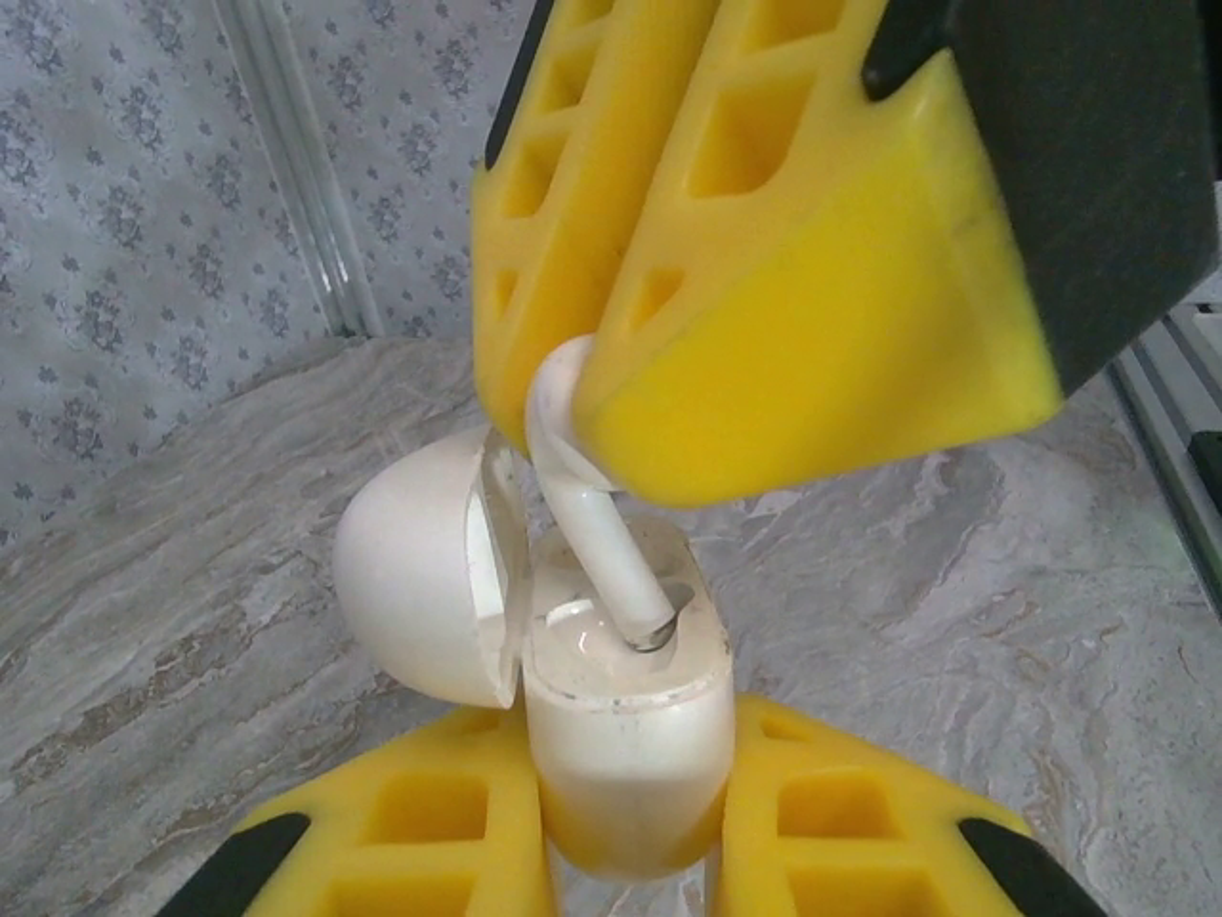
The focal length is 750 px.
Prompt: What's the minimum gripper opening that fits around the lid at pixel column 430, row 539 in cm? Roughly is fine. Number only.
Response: 2

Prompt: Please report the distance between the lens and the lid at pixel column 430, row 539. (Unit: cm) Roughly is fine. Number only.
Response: 7

